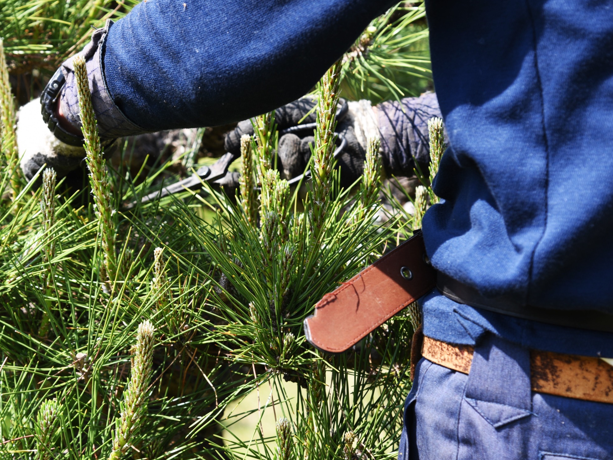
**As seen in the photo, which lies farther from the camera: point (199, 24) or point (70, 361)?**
Point (70, 361)

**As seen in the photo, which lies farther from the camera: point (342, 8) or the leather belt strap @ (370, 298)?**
The leather belt strap @ (370, 298)

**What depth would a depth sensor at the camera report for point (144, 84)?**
Around 0.744 m

